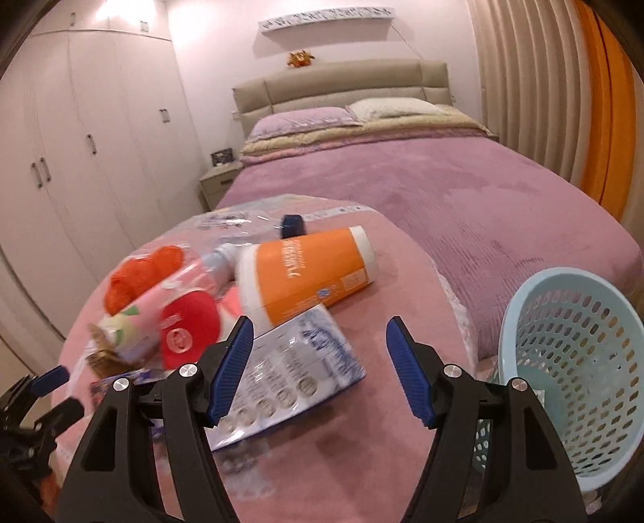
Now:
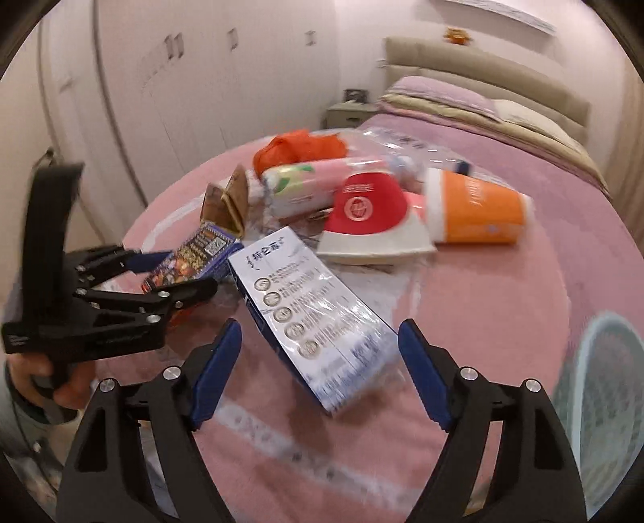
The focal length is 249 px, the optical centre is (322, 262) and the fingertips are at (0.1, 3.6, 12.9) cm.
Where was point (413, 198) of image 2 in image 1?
[229, 301]
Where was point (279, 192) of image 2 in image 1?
[119, 345]
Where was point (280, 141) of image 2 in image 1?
[115, 281]
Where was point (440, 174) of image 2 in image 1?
[254, 256]
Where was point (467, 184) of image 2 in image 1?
[283, 253]
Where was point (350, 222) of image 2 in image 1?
[179, 355]
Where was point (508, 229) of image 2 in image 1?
[343, 283]
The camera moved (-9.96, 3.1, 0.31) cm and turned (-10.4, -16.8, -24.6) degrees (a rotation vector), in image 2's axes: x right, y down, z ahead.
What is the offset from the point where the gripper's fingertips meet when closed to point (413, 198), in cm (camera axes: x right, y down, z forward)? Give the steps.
In image 1: (229, 301)
Lens distortion: too large to triangulate
Depth ≈ 21.3 cm
Right of the camera ≈ 8.4 cm
Down from the camera ≈ -5.9 cm
Offset = (right, down, depth) - fingertips = (8.4, -5.9, 21.3) - (0.1, 3.6, 12.9) = (8.3, -9.5, 8.4) cm
Between the fingers? no
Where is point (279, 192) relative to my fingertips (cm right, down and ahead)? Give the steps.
In image 1: (119, 345)
Lens distortion: too large to triangulate
Depth ≈ 21.0 cm
Right of the camera ≈ -3.8 cm
Down from the camera ≈ -6.1 cm
Offset = (right, down, depth) - fingertips = (-3.8, -6.1, 21.0) - (0.1, 3.6, 12.9) = (-3.9, -9.7, 8.1) cm
Between the fingers? no
